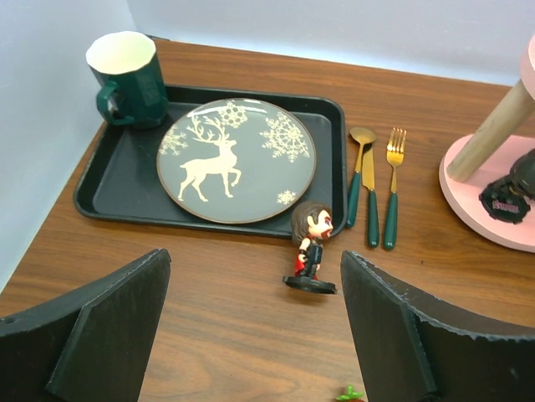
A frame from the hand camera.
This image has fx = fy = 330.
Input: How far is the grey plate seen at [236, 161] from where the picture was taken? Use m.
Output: I'd say 0.454 m.
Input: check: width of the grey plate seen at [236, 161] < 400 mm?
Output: Yes.
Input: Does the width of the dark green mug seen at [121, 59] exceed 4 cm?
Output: Yes.
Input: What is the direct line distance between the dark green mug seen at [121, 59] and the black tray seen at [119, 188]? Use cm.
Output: The distance is about 16.4 cm.
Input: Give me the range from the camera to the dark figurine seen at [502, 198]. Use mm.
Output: The dark figurine seen at [502, 198] sits about 403 mm away.
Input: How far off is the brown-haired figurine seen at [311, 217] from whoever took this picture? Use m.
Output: Looks like 0.350 m.
